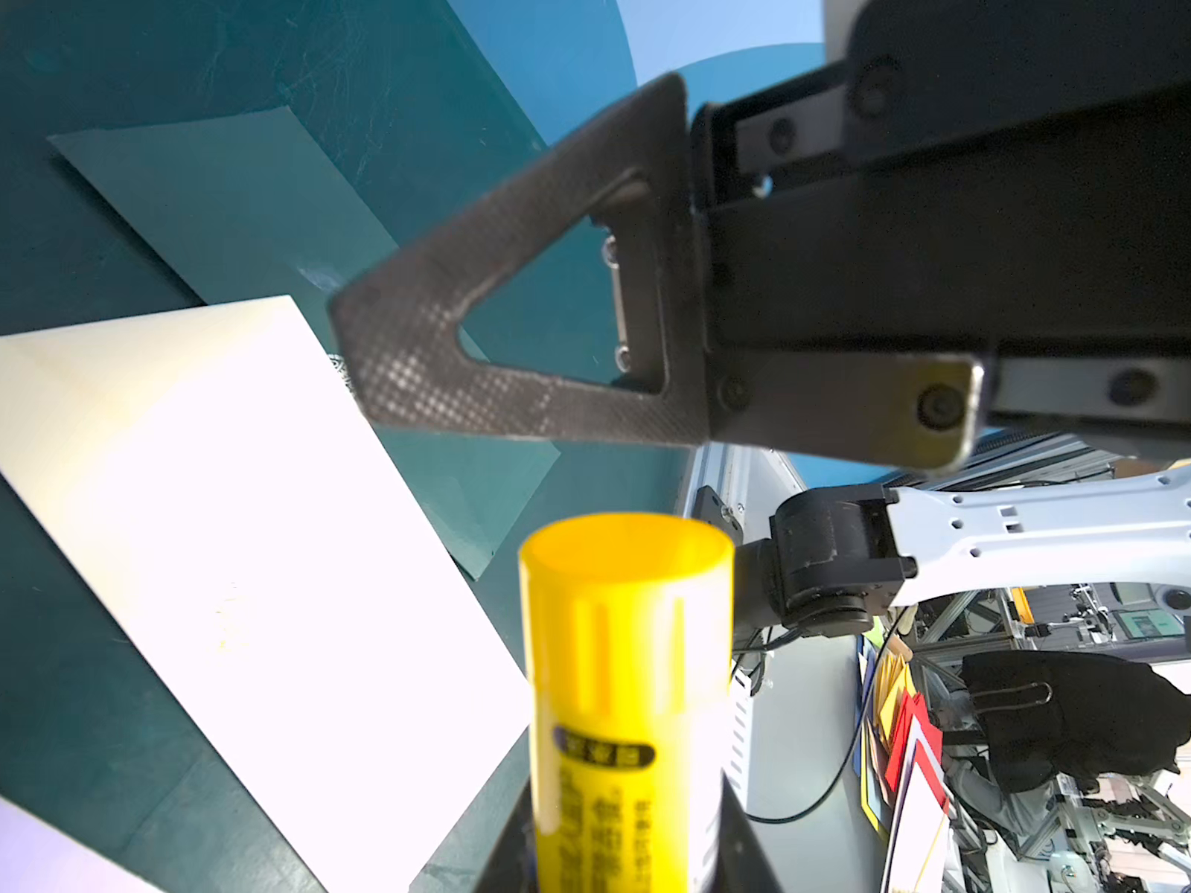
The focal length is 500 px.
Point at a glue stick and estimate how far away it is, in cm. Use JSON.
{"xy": [603, 749], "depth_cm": 5.9}
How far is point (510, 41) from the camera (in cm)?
40.6
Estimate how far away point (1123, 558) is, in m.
0.29
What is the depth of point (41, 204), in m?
0.17
